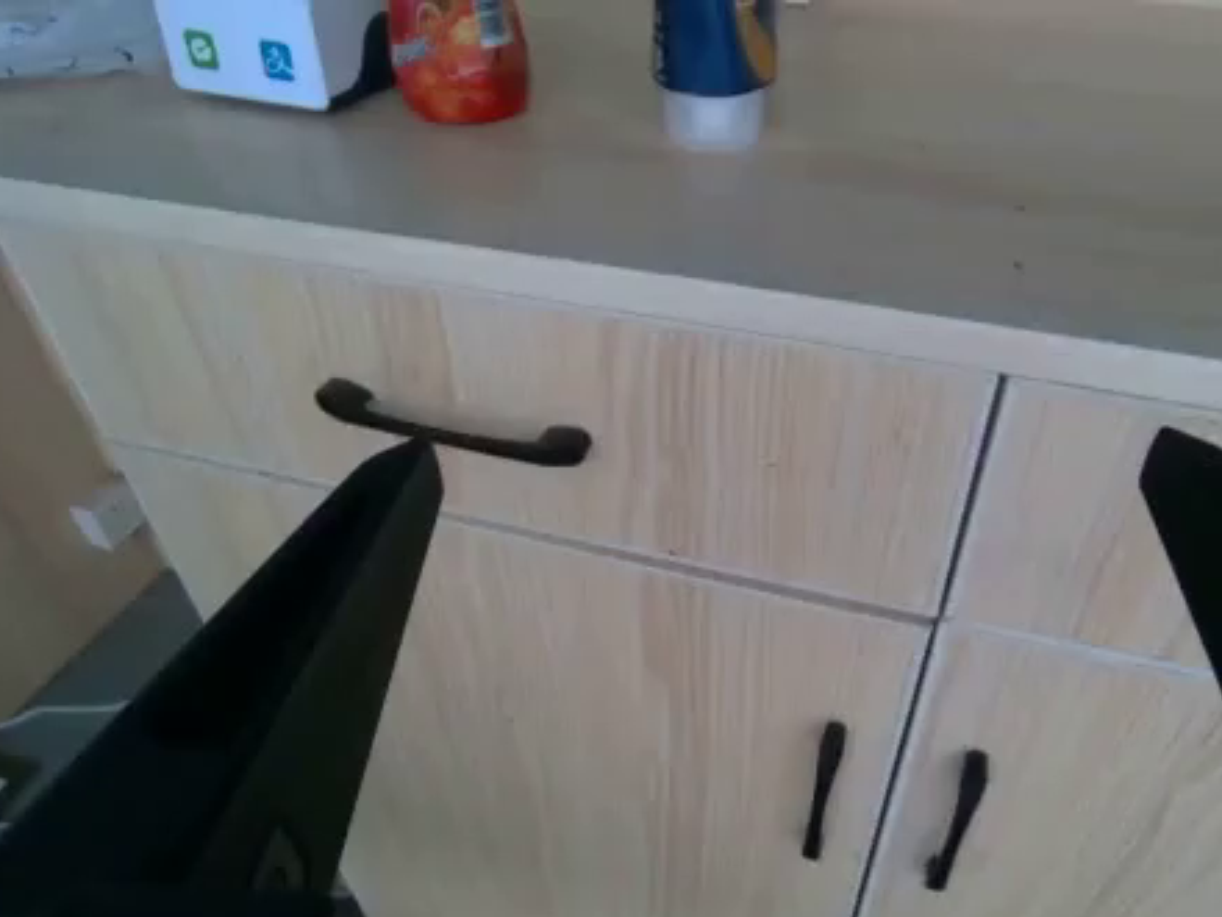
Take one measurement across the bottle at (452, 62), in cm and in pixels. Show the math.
True size ≈ 6.2 cm
Edge pixels: (395, 62), (529, 62)
Apparent size = 529 - 395 = 134 px
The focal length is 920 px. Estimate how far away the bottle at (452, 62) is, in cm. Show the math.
Depth = focal length * true size / apparent size = 920 * 6.2 / 134 = 42.6 cm
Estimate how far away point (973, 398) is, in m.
0.361
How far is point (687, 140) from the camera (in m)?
0.427
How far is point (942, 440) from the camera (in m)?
0.376
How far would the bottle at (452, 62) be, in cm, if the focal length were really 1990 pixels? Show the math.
Depth = focal length * true size / apparent size = 1990 * 6.2 / 134 = 92.1 cm
